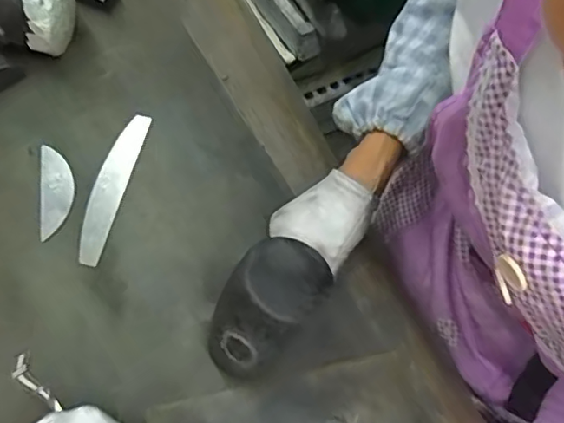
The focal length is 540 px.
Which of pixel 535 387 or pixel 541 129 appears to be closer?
pixel 541 129

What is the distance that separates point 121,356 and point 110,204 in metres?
0.14

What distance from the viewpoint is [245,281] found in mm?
347

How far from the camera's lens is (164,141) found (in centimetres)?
53.4

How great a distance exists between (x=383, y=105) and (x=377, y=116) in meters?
0.01

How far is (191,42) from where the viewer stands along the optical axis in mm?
594

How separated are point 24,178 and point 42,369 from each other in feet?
0.62

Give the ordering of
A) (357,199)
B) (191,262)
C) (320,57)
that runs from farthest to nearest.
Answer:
(320,57) → (191,262) → (357,199)

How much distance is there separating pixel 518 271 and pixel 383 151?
193 millimetres

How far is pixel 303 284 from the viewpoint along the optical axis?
356 mm

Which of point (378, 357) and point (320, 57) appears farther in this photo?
point (320, 57)

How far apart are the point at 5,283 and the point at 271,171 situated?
0.841 ft

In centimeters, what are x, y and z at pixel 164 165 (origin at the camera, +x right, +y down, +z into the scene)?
(-11.4, -4.4, 52.3)

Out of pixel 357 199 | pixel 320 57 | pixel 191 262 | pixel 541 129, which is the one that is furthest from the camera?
pixel 320 57

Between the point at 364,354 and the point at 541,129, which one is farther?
the point at 364,354

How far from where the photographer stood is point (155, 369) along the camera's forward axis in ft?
1.47

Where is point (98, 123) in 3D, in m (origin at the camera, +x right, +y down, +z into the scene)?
(-0.182, -0.087, 0.537)

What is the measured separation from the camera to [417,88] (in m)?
0.42

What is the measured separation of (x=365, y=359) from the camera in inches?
17.74

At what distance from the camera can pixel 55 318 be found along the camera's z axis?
0.46m

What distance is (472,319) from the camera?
447 millimetres

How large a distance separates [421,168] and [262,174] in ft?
0.51

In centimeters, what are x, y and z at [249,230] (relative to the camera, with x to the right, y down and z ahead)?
(-3.0, 1.7, 49.9)
